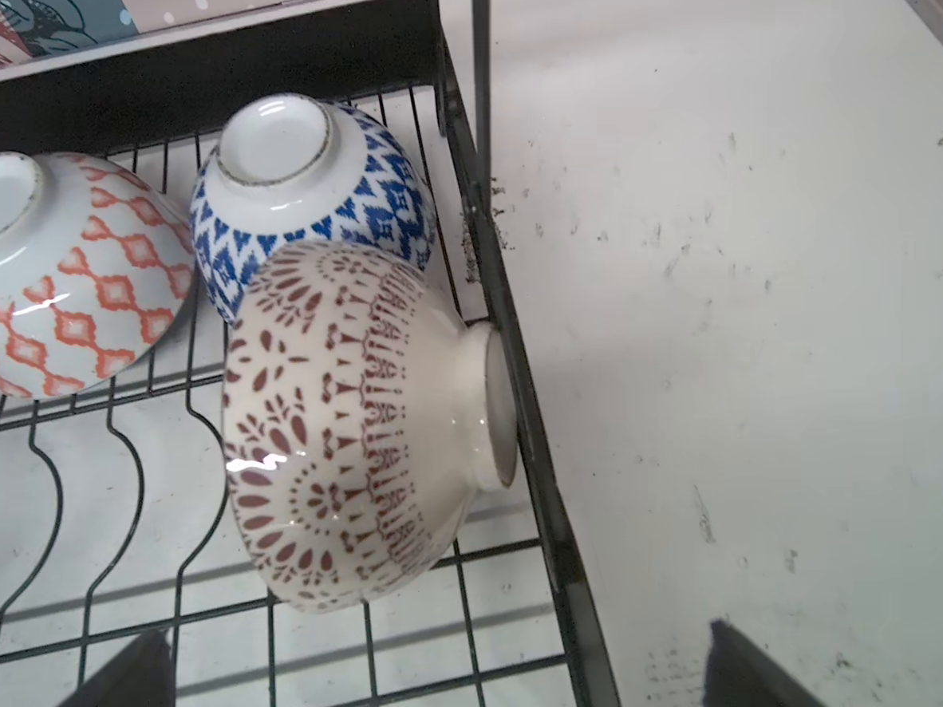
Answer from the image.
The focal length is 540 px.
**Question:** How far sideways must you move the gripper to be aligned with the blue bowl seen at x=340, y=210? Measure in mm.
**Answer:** left 41

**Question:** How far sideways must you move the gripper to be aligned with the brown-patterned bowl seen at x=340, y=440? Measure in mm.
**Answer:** left 25

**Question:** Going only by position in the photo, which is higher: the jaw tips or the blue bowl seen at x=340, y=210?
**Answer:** the blue bowl seen at x=340, y=210

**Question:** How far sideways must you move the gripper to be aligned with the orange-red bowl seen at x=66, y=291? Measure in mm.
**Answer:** left 152

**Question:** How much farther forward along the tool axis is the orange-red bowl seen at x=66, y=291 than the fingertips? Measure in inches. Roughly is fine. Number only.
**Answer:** 6

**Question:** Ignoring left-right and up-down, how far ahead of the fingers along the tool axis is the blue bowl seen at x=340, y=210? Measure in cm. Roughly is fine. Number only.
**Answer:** 15

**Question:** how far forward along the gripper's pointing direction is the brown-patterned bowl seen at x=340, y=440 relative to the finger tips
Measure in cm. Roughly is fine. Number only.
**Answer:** 5

